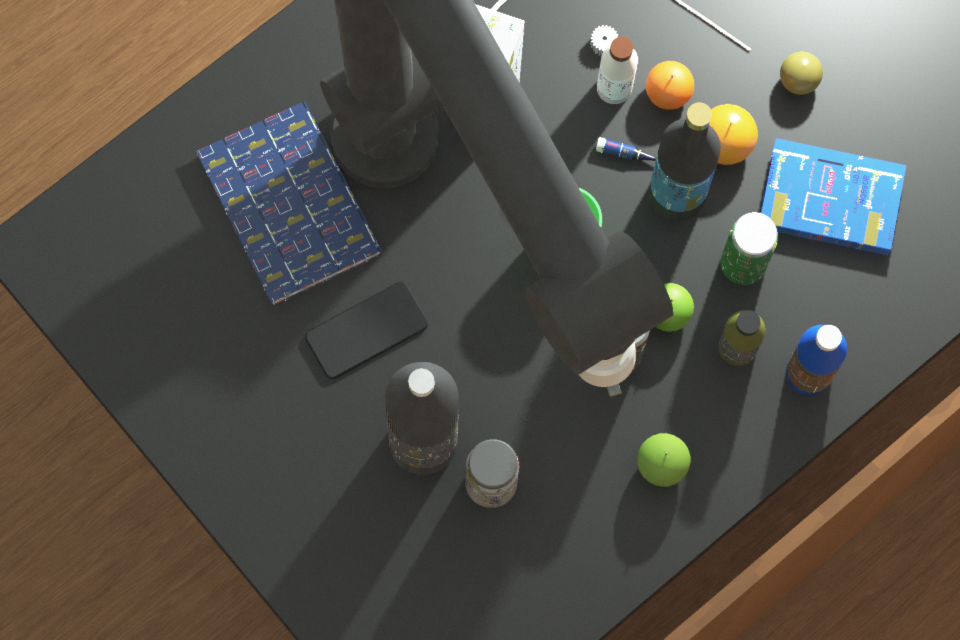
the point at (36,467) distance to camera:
3.93 m.
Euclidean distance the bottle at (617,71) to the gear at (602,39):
0.12 m.
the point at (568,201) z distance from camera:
2.62 m.
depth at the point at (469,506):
3.21 m.
